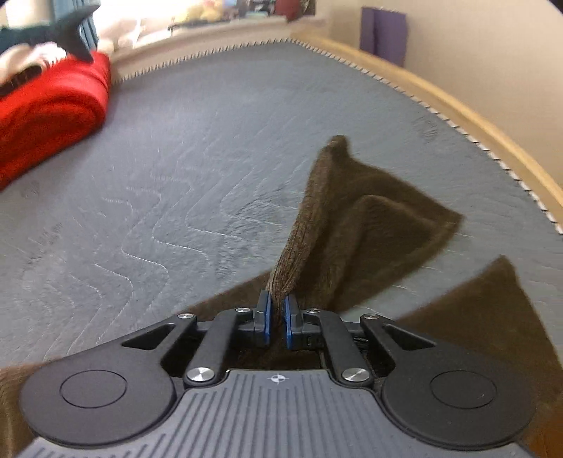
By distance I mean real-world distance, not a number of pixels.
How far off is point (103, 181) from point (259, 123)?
37.9 cm

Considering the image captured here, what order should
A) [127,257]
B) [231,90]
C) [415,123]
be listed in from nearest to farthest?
[127,257] < [415,123] < [231,90]

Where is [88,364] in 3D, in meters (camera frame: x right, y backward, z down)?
(-0.050, -0.052, 0.034)

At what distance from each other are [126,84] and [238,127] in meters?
0.767

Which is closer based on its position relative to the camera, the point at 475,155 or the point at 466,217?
the point at 466,217

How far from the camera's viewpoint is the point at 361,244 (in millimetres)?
306

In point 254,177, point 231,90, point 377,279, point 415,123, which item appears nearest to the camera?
point 377,279

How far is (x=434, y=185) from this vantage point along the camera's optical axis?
438 mm

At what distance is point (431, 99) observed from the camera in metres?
0.587

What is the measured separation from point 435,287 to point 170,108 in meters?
0.763

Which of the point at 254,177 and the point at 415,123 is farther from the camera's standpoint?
the point at 415,123

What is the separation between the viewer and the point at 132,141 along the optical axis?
1.899 feet

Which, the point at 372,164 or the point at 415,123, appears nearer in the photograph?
the point at 372,164

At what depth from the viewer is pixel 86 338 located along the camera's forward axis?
0.961 feet

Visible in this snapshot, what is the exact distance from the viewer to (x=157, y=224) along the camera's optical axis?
1.350ft

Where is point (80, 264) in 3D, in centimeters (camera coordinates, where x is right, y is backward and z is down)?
(-33.9, -37.0, 5.2)

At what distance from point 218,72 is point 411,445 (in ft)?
3.391

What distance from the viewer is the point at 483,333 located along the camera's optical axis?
195 mm

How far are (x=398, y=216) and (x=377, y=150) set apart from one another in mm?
244

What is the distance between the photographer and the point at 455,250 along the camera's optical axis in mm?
344

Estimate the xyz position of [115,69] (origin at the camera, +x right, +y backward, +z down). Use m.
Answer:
(-0.738, -0.884, -0.750)

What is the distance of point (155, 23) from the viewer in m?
1.023

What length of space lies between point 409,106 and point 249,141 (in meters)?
0.472
